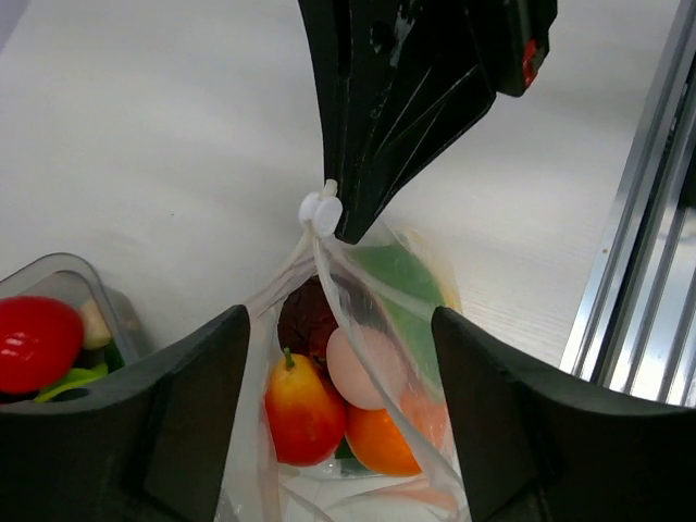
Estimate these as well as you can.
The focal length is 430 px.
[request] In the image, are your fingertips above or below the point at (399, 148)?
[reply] below
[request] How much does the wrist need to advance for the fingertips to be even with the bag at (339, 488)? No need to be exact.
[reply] approx. 11 mm
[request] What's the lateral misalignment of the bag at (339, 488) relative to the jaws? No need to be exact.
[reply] left 7 mm
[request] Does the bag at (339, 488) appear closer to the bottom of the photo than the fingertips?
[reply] yes
